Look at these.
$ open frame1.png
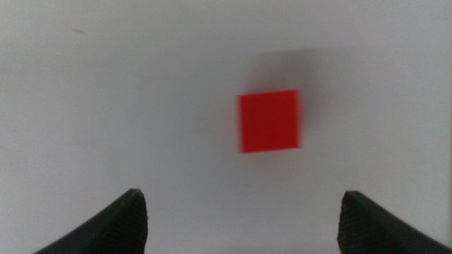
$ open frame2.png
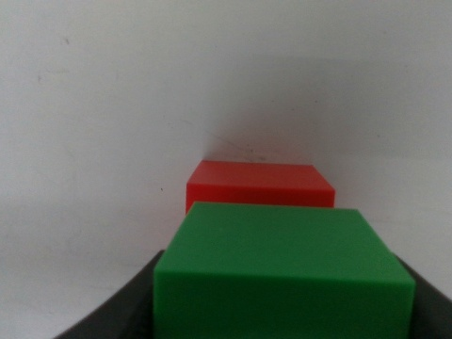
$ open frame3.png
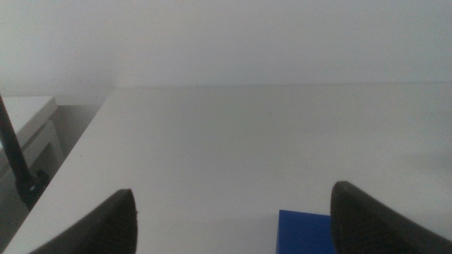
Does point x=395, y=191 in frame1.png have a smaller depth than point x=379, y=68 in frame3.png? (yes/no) Yes
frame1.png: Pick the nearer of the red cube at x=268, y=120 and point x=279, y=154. red cube at x=268, y=120
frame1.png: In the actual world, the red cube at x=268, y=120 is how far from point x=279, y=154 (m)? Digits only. 0.063
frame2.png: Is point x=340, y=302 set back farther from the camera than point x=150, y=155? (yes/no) No
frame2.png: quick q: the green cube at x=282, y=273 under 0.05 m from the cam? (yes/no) No
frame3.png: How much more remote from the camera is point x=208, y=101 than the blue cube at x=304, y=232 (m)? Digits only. 0.342
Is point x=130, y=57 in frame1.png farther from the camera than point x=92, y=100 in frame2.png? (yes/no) Yes
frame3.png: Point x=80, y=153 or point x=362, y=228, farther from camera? point x=80, y=153
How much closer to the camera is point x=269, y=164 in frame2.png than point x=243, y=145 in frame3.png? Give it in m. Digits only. 0.270
